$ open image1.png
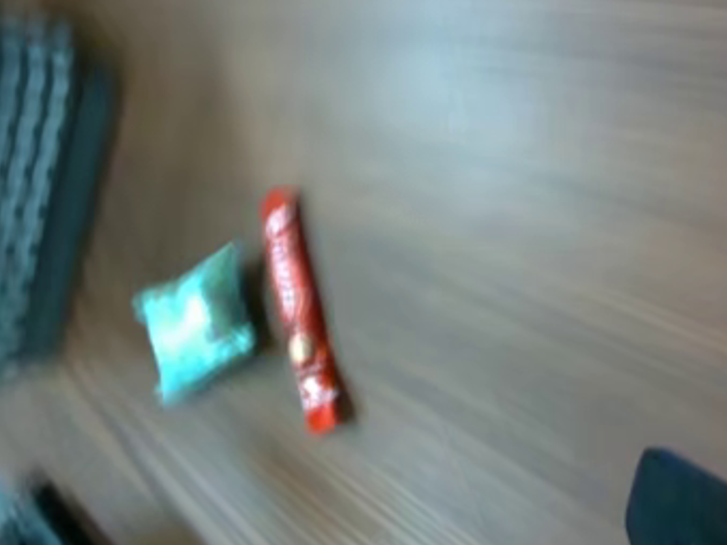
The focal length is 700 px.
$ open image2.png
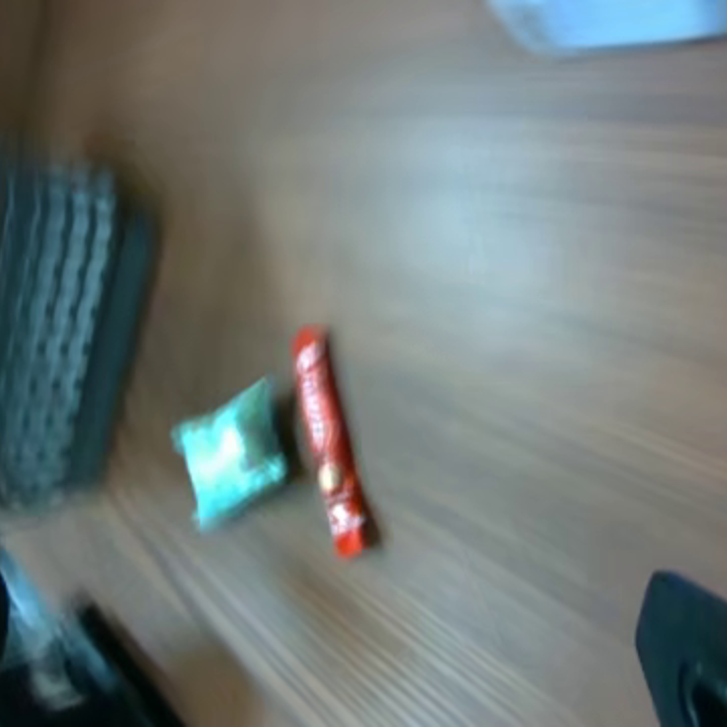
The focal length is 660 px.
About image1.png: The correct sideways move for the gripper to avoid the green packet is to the right.
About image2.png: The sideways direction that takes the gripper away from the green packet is right.
